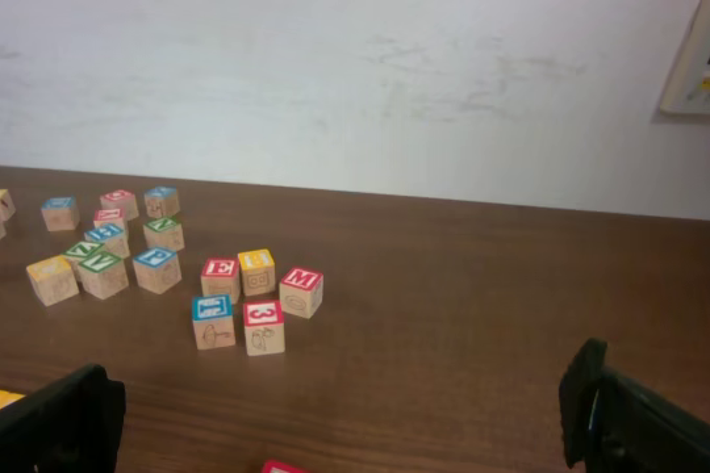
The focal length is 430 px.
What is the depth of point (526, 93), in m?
0.543
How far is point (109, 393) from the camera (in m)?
0.089
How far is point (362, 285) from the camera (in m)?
0.428
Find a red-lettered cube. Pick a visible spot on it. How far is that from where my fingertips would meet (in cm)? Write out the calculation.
Where the fingertips would meet: at (318, 391), depth ≈ 9.5 cm
Red-lettered cube: at (220, 275), depth ≈ 38.6 cm
Forward = object depth − fingertip depth = 38.6 − 9.5 = 29.1 cm
Right of the fingertips ≈ -9.0 cm
Down from the fingertips ≈ 0.2 cm
Distance = √(forward² + right² + down²) = √(29.1² + (-9.0)² + 0.2²) = 30.5 cm
